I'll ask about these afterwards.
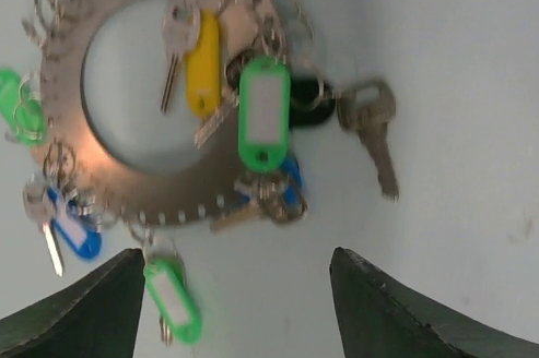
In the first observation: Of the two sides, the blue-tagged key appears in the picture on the left.
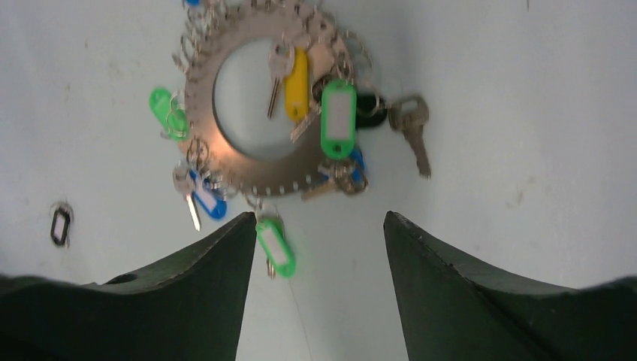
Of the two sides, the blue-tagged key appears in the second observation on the left.
